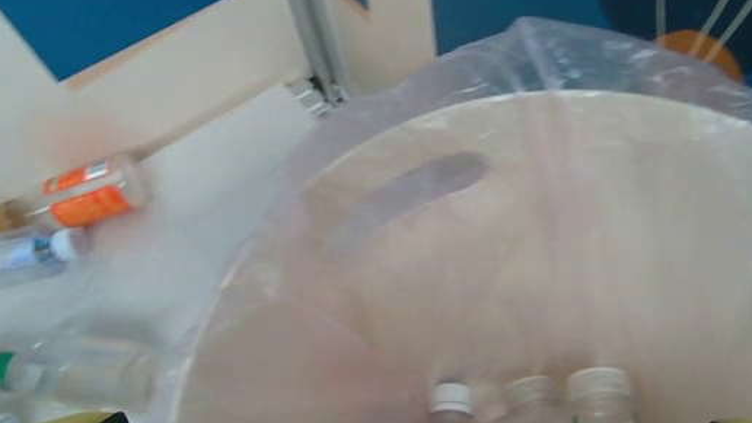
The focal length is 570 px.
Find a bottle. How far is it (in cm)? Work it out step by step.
Position in the image: (102, 190)
Endpoints: (57, 176), (76, 227)
Size in the image = sqrt((76 - 57)^2 + (227 - 176)^2) = 54 px
Physical size: about 5.5 cm
Depth = focal length * physical size / size in the image = 570 * 5.5 / 54 = 58.1 cm
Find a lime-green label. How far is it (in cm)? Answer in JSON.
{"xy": [2, 361], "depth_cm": 49.2}
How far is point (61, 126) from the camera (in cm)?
59.8
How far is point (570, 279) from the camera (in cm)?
32.3
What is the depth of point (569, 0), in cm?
32.1
